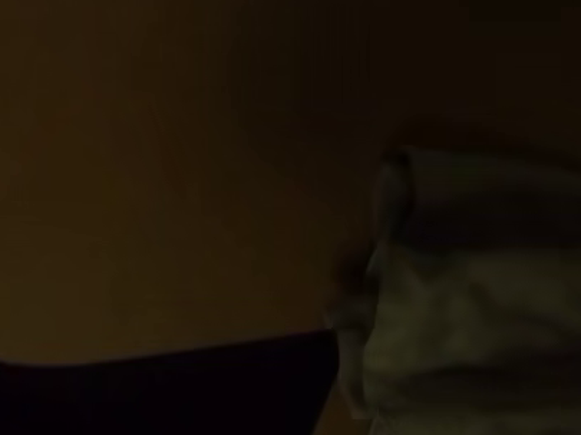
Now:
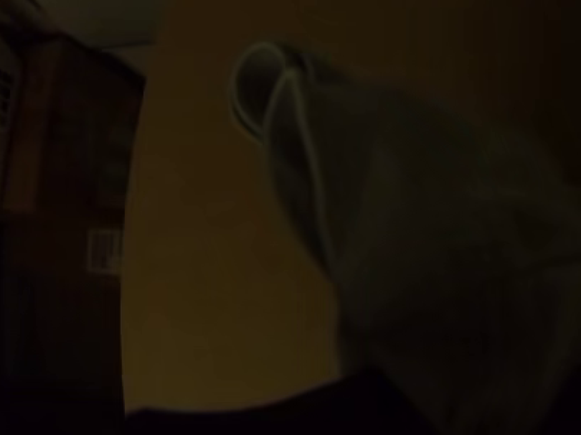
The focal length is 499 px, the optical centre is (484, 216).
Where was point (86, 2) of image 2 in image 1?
out of view
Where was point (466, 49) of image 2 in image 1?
out of view
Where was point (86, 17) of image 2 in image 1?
out of view
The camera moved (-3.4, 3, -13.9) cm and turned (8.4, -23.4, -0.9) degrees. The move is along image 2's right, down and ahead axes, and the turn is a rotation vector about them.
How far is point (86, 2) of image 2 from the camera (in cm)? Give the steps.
Match in image 1: out of view, so can't triangulate
Depth ≈ 47.6 cm
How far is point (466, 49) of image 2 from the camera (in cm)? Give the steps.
Match in image 1: out of view, so can't triangulate
Depth ≈ 32.4 cm
